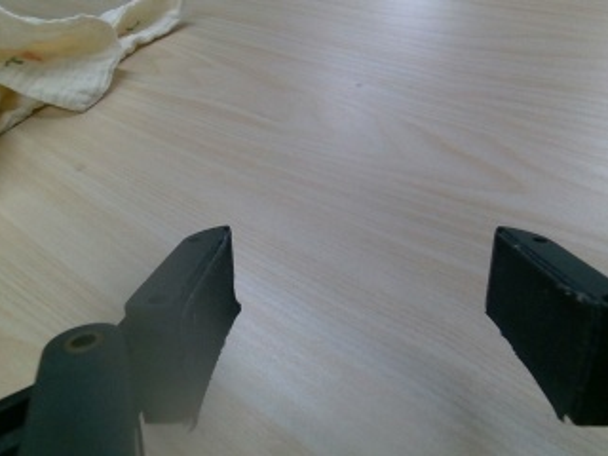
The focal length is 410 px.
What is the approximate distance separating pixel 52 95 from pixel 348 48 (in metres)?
0.191

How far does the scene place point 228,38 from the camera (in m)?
0.303

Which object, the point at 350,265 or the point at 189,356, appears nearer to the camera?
the point at 189,356

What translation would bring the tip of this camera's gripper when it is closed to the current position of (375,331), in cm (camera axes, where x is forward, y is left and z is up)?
(3.0, -1.0, -2.9)

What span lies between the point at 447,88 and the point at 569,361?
7.43 inches

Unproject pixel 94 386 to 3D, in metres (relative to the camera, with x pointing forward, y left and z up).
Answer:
(0.057, 0.028, -0.021)

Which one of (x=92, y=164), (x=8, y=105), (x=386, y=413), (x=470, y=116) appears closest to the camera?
(x=386, y=413)

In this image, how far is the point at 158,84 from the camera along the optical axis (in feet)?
0.901

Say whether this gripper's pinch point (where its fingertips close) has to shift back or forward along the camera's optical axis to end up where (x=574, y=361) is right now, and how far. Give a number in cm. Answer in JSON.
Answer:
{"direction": "back", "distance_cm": 4.4}

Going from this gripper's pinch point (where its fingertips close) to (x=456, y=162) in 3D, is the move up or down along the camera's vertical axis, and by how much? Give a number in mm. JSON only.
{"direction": "up", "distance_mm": 37}

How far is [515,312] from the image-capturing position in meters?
0.086

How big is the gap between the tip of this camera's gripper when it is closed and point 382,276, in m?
0.047

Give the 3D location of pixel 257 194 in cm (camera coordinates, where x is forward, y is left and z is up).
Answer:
(19.4, 2.1, 1.5)

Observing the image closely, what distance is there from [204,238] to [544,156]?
6.37 inches

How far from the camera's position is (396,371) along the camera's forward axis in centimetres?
13.2

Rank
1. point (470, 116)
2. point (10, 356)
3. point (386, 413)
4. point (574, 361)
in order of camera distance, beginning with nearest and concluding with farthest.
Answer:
point (574, 361), point (386, 413), point (10, 356), point (470, 116)

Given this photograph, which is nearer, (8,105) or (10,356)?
(10,356)

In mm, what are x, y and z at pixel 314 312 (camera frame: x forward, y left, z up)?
(150, -4, -31)

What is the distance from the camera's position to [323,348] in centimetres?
14.1

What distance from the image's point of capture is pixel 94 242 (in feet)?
0.624

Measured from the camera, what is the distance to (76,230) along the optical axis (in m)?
0.197

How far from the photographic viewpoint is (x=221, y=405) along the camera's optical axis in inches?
5.27

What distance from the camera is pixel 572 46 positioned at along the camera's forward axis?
23.4cm

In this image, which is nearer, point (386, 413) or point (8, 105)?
point (386, 413)

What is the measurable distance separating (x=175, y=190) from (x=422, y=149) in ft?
0.399

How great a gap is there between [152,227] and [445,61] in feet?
0.623

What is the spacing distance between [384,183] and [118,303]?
0.122 m
